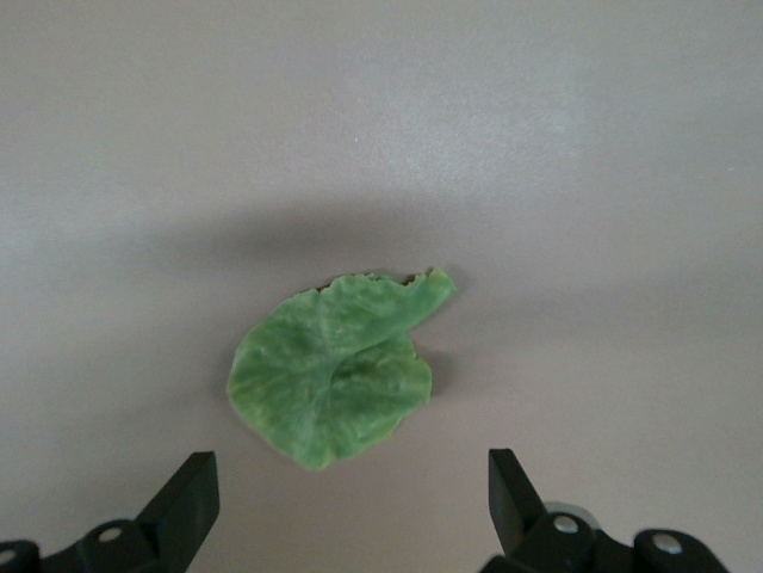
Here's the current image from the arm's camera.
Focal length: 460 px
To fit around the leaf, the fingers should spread 96 mm.
